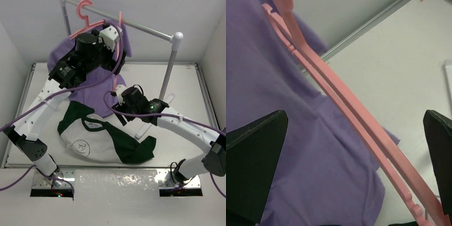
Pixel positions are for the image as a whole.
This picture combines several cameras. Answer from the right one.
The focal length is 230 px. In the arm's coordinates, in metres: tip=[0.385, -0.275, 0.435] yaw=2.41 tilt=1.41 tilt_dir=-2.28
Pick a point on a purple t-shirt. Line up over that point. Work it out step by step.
Purple t-shirt: pixel (251, 75)
Going straight down, the gripper lands at: (354, 114)
Error right in the picture ≈ -0.193 m
Error up in the picture ≈ 0.144 m
Picture right, in the arm's axes = (cos(yaw), sin(yaw)) = (cos(2.41), sin(2.41)) = (-0.744, 0.668)
Picture up, in the arm's axes = (-sin(yaw), cos(yaw)) = (-0.668, -0.744)
Move = error right * picture right + error up * picture up = -0.193 * (-0.744, 0.668) + 0.144 * (-0.668, -0.744) = (0.047, -0.236) m
Target = tip + move = (0.385, -0.275) + (0.047, -0.236) = (0.432, -0.511) m
Distance to move = sqrt(0.047^2 + (-0.236)^2) = 0.241 m
Lined up to begin with (within 0.02 m)? 0.241 >= 0.02, so no
